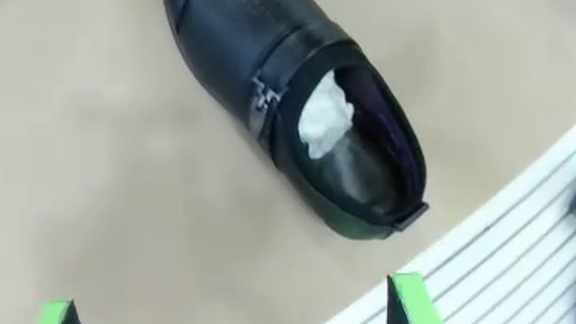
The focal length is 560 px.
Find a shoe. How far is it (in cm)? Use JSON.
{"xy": [261, 46], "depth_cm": 33.1}
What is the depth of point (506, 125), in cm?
43.9
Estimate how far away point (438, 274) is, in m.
0.57
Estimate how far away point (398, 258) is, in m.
0.42
